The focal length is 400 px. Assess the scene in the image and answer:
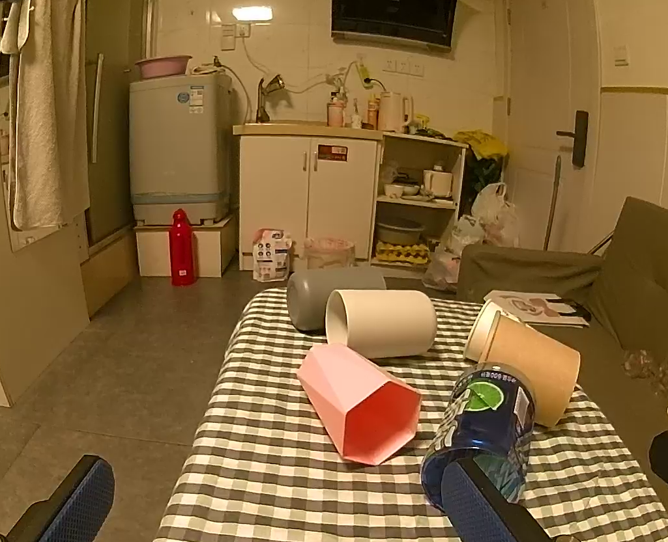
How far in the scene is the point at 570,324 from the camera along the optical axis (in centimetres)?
104.6

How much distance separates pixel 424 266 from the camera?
7.210ft

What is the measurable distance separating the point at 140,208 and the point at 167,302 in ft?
1.857

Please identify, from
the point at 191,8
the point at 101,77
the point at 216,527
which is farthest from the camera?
the point at 191,8

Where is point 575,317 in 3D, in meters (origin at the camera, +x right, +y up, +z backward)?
(0.766, -0.108, -1.094)

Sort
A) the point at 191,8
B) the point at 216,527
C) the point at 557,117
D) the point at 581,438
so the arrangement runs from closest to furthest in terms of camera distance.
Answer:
the point at 216,527, the point at 581,438, the point at 557,117, the point at 191,8

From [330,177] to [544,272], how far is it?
3.785 ft

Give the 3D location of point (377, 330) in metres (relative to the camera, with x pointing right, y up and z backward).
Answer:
(0.041, -0.054, -0.367)

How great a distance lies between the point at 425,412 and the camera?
32.1 centimetres

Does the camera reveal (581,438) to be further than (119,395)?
No

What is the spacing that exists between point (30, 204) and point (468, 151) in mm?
2079

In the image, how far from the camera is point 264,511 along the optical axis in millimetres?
206

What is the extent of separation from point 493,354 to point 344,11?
2321 mm

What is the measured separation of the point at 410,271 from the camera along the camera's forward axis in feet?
7.186

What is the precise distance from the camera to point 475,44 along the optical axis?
7.053 ft

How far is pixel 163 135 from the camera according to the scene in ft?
5.809

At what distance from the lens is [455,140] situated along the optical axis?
2.086 metres

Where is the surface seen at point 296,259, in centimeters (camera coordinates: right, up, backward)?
(-19.6, 5.8, -209.4)

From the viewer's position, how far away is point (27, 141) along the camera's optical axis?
0.927 metres

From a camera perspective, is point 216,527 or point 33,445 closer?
point 216,527

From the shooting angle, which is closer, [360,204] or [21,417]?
[21,417]

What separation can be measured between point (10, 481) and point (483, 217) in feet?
7.610

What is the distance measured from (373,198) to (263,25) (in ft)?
4.173
